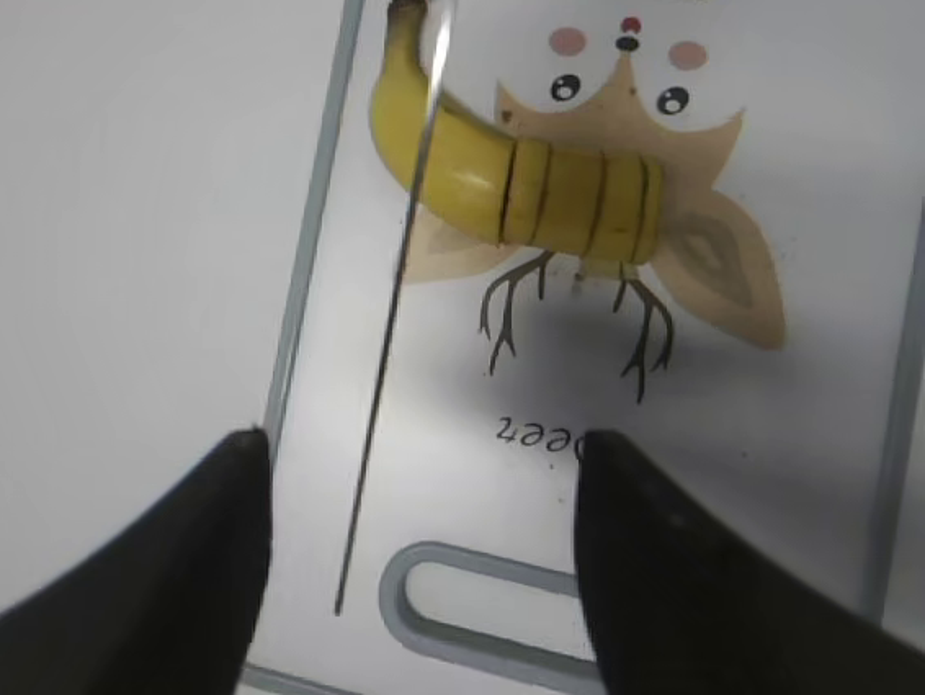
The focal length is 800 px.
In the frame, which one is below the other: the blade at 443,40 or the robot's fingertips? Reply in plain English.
In the frame, the robot's fingertips are below the blade at 443,40.

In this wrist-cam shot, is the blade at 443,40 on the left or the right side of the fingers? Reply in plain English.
The lateral correction needed for the blade at 443,40 is to the right.

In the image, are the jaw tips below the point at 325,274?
Yes.

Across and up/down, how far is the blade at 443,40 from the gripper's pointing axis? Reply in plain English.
To center the blade at 443,40 on the tool axis, the gripper moves 1.2 cm to the right and 4.8 cm up.

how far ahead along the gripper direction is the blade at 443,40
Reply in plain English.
Counting only the direction the gripper points, the blade at 443,40 is ahead of the jaw tips by 23.1 cm.

